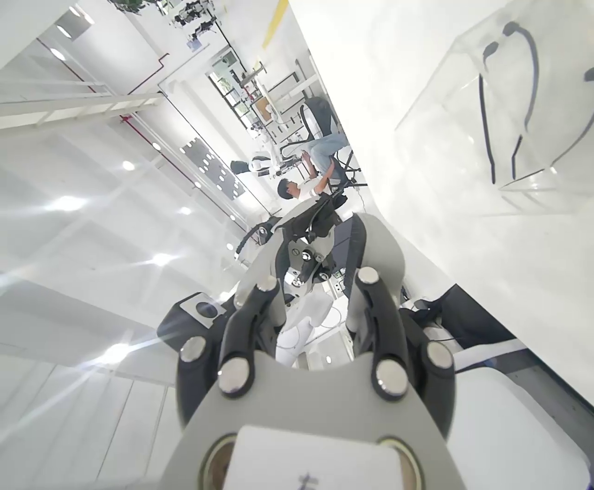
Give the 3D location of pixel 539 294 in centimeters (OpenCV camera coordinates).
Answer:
(20.7, 6.1, 19.0)

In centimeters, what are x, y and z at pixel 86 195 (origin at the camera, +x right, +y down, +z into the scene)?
(-414.7, -61.5, 375.2)

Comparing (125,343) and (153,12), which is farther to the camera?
(153,12)

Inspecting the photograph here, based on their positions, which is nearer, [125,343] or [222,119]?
[125,343]

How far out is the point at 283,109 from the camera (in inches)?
104.49

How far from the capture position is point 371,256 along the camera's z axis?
0.096 metres

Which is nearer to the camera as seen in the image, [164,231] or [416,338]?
[416,338]

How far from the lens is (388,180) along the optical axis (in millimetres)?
371

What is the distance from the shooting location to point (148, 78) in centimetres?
481.6

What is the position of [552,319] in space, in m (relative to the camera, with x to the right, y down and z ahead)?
(0.222, 0.084, 0.193)

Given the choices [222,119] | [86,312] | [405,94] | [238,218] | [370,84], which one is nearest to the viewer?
[405,94]

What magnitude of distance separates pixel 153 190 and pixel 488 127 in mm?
5964

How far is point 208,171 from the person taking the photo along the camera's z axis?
575.9 cm

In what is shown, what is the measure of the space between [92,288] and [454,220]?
485.1 centimetres

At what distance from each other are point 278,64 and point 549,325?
426.0 cm

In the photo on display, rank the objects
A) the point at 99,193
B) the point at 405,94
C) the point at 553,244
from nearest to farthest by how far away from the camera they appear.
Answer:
the point at 553,244 < the point at 405,94 < the point at 99,193

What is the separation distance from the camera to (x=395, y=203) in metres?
0.407

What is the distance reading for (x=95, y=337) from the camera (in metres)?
3.169

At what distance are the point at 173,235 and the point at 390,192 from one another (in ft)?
17.425

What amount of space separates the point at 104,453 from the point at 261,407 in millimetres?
4988

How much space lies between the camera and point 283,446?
46 millimetres

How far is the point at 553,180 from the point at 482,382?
0.376 m

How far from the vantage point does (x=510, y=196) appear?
160 millimetres
